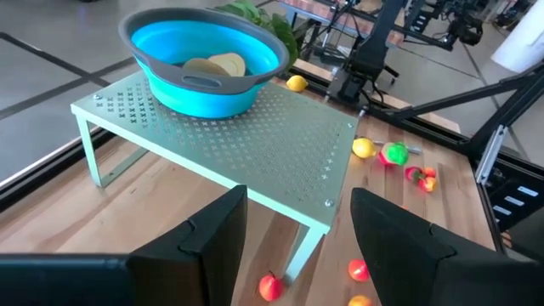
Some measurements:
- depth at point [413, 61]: 3.531 meters
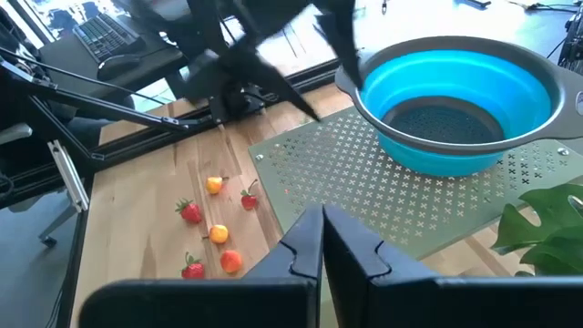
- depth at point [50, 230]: 1.639 meters
